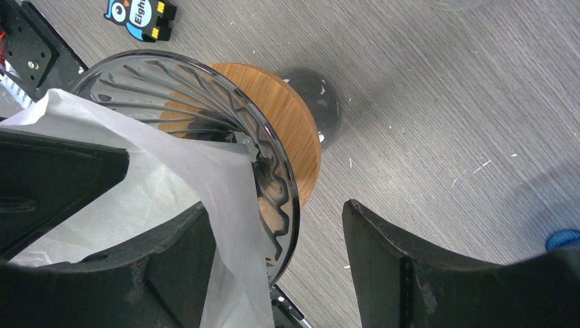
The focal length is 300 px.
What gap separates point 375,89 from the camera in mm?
267

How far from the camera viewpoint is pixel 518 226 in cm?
26.8

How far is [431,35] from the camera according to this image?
0.787ft

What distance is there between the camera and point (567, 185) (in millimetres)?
245

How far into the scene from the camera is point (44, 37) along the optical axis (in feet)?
1.17

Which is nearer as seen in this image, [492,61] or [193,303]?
[193,303]

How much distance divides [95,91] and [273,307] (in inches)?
13.63

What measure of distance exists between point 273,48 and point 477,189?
23.1cm

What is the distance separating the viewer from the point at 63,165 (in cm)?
10.6

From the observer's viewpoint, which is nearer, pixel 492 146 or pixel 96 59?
pixel 492 146

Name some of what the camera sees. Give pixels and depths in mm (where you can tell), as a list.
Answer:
- filter (137,184): 134 mm
- dripper (205,116)

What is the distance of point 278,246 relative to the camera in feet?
0.38

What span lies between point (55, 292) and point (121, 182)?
0.314 ft

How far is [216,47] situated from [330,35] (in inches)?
4.55

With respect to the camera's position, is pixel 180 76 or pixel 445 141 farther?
pixel 445 141

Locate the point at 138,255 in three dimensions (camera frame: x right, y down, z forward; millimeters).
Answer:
(-38, 23, 76)

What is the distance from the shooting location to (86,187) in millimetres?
113

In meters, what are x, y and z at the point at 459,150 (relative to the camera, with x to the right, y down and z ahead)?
(0.154, -0.015, 0.262)
